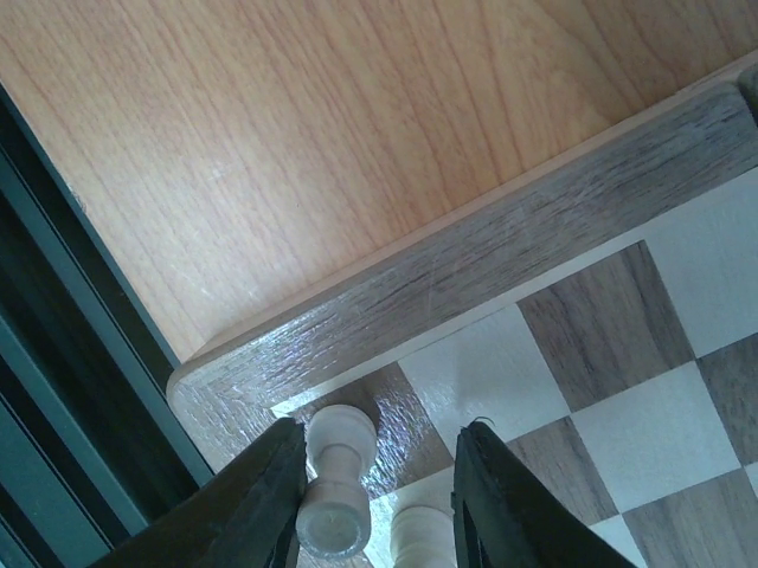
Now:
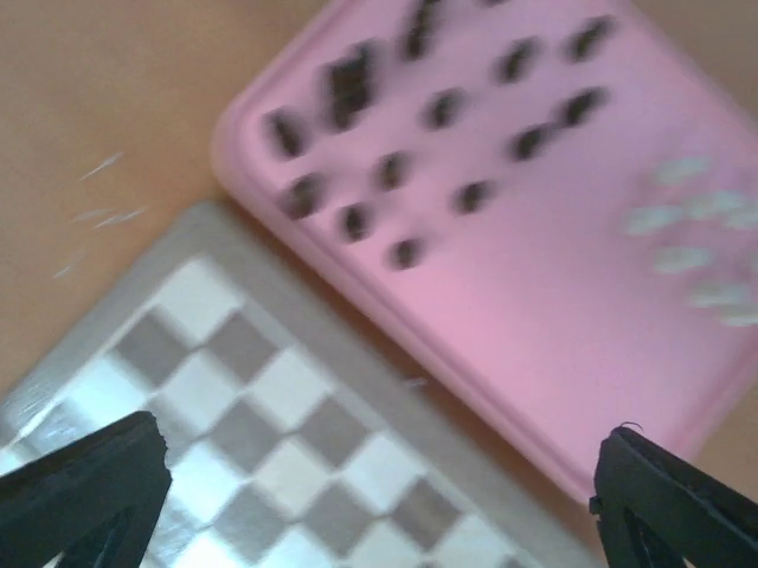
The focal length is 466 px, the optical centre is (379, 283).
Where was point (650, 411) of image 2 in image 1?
out of view
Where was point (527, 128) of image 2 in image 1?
out of view
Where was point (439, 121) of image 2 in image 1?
out of view
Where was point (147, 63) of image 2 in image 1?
out of view
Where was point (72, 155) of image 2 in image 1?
out of view
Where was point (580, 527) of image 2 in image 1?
out of view
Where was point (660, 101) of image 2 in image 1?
out of view
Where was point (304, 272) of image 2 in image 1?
out of view
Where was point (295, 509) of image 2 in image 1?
out of view
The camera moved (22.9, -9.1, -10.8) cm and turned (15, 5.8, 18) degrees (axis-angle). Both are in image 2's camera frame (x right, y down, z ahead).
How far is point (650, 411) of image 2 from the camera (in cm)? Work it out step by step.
Match in image 1: out of view, so can't triangulate
Estimated depth ≈ 26.0 cm
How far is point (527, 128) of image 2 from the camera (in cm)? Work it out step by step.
Match in image 1: out of view, so can't triangulate
Estimated depth ≈ 26.0 cm
